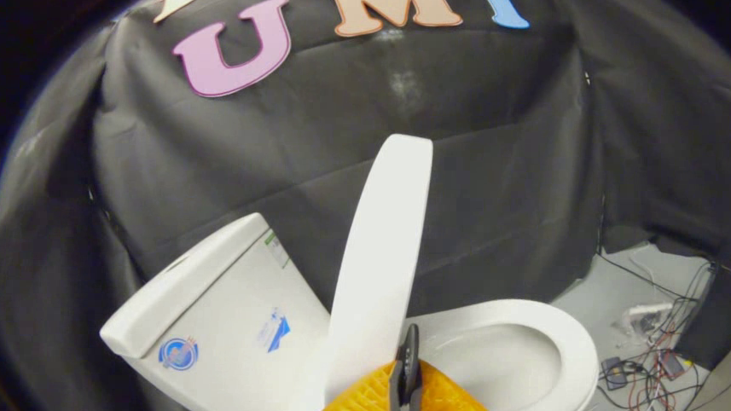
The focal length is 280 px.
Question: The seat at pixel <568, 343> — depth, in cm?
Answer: ~24.7 centimeters

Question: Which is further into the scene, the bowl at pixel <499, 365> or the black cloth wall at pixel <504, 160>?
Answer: the black cloth wall

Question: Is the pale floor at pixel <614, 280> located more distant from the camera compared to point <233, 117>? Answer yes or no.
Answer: yes

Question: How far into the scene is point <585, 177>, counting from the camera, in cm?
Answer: ~71.2 centimeters

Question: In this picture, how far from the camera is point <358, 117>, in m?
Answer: ~0.606 meters

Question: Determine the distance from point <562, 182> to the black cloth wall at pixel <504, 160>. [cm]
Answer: ~22.9 centimeters

